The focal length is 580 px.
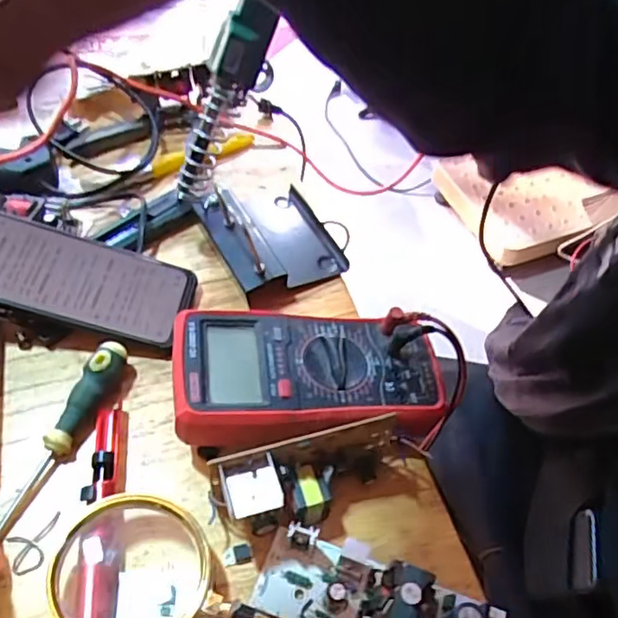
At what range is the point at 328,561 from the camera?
34.2 cm

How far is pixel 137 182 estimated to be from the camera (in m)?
0.542

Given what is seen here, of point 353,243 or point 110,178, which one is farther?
point 353,243

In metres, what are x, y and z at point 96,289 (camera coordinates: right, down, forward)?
(-0.159, -0.013, 0.434)

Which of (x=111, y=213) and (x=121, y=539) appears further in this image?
(x=111, y=213)

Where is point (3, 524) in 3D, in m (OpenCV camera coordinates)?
(-0.192, 0.135, 0.345)

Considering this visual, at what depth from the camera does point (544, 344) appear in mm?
340

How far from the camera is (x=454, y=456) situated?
54.9cm

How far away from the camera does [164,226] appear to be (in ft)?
1.655

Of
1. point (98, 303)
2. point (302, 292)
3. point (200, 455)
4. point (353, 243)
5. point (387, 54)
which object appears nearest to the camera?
point (387, 54)

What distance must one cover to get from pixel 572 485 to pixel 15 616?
1.303 ft

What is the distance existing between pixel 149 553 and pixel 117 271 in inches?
8.45

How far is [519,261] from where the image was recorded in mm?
1249

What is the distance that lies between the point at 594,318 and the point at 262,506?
20.2cm

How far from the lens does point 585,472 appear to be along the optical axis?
0.418 metres

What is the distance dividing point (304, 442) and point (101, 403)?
152 mm

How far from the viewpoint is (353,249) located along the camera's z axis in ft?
4.321

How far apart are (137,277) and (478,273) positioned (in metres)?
1.104

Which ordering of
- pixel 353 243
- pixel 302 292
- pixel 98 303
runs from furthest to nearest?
pixel 353 243 > pixel 302 292 > pixel 98 303

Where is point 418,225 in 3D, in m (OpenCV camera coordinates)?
(0.238, -0.177, 1.300)

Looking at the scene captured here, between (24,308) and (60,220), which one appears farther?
(60,220)

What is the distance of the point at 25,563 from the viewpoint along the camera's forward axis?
330 millimetres

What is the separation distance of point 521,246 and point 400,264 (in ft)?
0.887
